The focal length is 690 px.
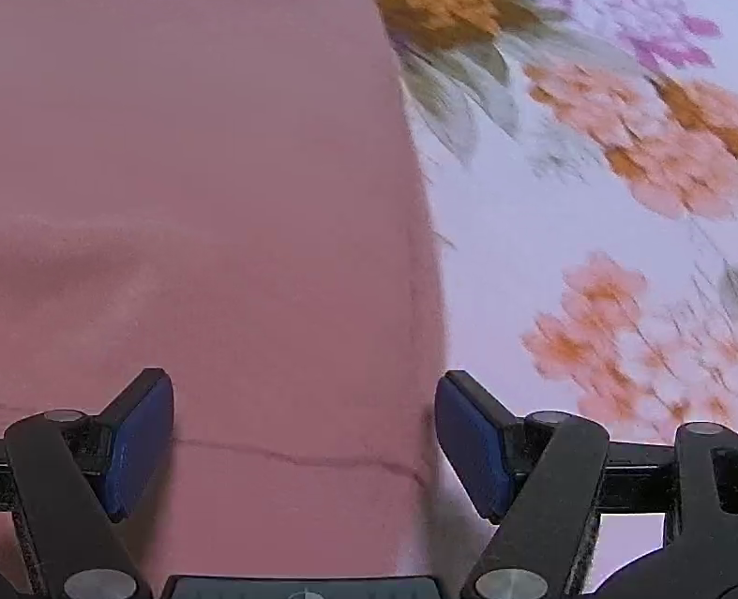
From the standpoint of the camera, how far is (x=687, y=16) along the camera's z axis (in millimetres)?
347

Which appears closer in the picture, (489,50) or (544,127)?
(544,127)

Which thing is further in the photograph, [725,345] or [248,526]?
[725,345]

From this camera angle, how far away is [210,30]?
0.294 m

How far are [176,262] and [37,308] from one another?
0.147 feet

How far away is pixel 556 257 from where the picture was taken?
228 millimetres

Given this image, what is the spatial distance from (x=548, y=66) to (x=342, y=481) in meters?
0.216

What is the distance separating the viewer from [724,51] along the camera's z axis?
12.79 inches

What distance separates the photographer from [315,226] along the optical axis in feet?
0.727

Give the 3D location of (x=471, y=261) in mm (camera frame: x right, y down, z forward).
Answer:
(33, -12, 224)

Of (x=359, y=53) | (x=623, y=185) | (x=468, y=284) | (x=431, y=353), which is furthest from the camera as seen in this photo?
(x=359, y=53)

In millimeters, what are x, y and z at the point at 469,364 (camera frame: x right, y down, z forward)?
(29, 19, 200)

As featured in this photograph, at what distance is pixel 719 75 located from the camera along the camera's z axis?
0.309 meters

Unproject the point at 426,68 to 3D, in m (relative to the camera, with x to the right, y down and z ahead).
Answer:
(0.026, -0.099, 0.291)

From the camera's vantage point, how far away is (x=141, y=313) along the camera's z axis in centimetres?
19.4

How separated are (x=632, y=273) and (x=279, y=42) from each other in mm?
176

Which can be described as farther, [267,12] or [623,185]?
[267,12]

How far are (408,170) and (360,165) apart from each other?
0.017m

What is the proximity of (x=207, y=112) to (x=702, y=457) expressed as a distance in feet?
0.725

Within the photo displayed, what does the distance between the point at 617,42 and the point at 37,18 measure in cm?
29.1

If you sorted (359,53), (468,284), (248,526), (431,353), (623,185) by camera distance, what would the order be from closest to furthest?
(248,526) → (431,353) → (468,284) → (623,185) → (359,53)

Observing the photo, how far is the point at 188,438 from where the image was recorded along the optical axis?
172 millimetres

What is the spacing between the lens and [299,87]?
26.8cm
